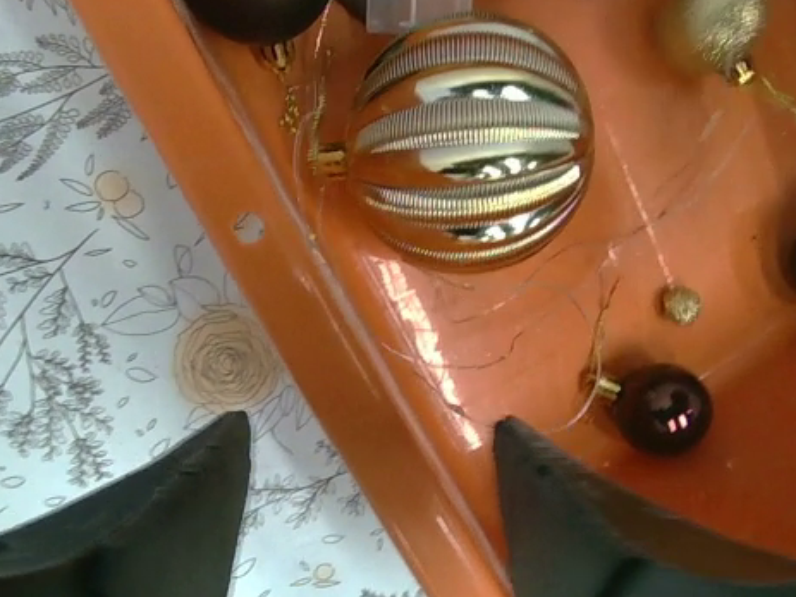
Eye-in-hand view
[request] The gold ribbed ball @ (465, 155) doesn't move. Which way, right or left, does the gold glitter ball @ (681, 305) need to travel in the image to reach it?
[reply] left
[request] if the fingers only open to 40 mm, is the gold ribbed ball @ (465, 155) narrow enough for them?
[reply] no
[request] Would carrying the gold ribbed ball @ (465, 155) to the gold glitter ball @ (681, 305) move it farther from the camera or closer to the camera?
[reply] farther
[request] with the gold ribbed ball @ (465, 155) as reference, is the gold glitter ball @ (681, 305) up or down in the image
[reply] down
